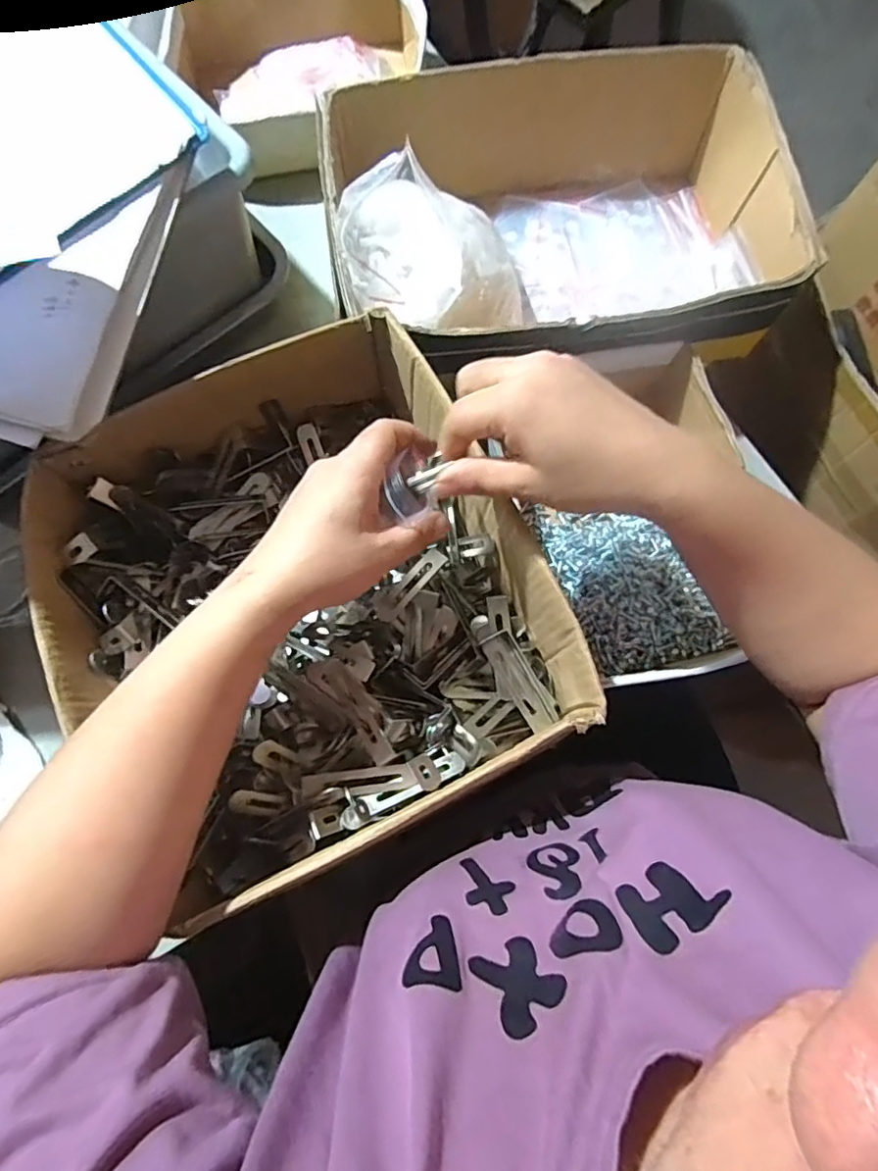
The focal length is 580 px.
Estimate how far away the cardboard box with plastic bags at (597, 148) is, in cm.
46.7
